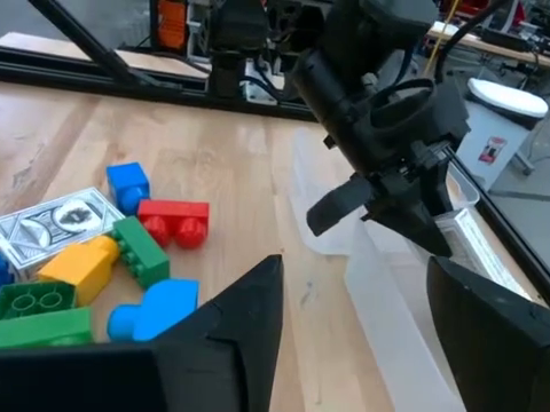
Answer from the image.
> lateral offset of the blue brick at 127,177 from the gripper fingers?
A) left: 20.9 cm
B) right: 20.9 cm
A
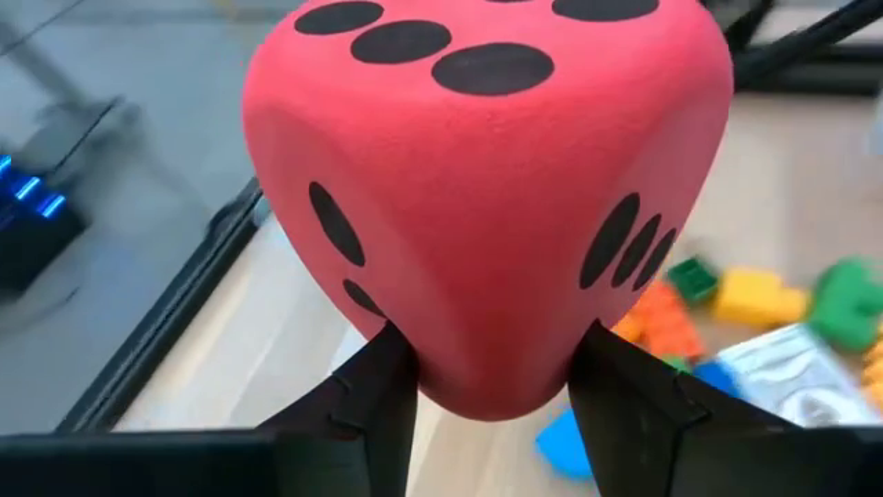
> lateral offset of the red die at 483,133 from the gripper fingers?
left: 0.5 cm
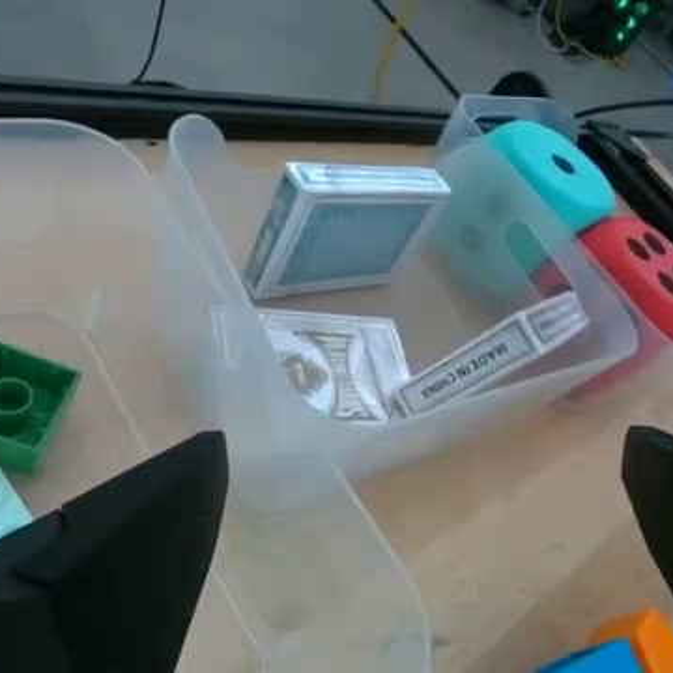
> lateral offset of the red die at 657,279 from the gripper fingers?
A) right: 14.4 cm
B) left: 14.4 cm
A
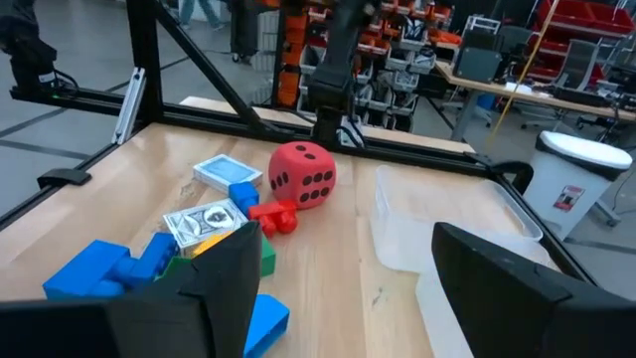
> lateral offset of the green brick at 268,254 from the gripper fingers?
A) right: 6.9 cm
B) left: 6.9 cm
B
